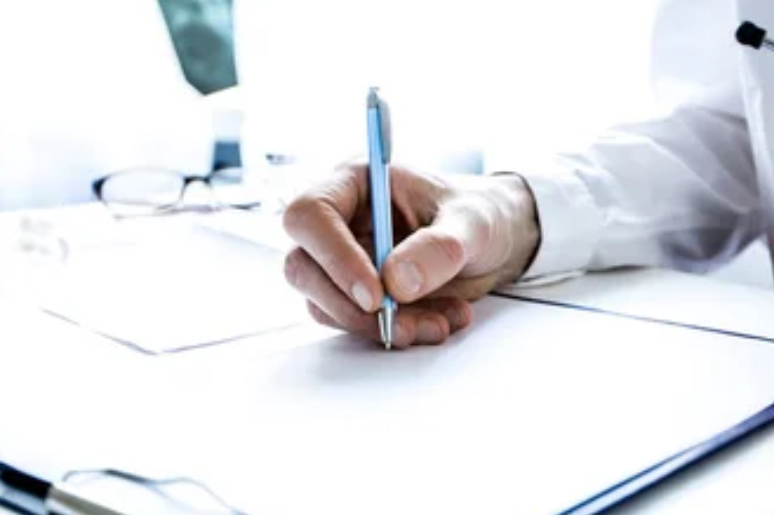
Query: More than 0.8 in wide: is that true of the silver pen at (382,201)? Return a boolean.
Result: false
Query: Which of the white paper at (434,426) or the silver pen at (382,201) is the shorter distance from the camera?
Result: the white paper
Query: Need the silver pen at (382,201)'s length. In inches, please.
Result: 5.2 in
